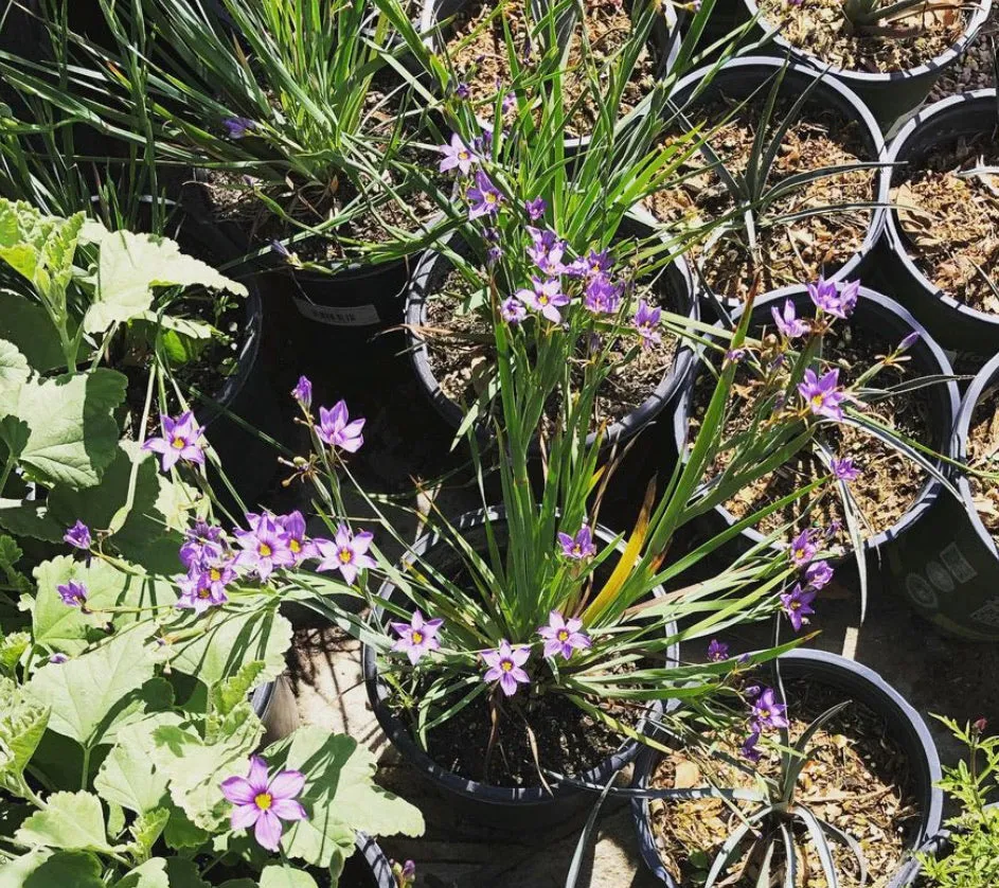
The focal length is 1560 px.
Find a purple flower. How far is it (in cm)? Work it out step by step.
Position in the image: (265, 801)
Opposite edges: (255, 756), (273, 850)
Span in pixels = √((273 - 255)² + (850 - 756)²) = 96 px
True span ≈ 3.9 cm
Distance from the camera = focal length · true span / span in pixels = 1560 · 3.9 / 96 = 63.4 cm
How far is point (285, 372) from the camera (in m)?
1.034
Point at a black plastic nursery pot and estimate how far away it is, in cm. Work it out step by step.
Position in the image: (465, 787)
Opposite edges: (414, 546), (535, 829)
Span in pixels = √((535 - 414)² + (829 - 546)²) = 308 px
True span ≈ 16.2 cm
Distance from the camera = focal length · true span / span in pixels = 1560 · 16.2 / 308 = 82.1 cm
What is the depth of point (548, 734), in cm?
83.3
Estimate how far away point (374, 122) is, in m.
0.984
